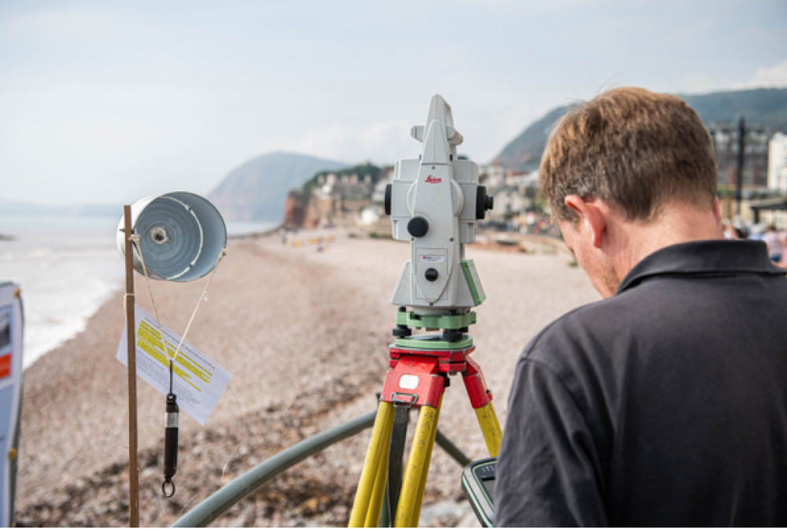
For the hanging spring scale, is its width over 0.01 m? yes
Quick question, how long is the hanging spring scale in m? about 0.26 m
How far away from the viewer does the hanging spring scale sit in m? about 1.38 m
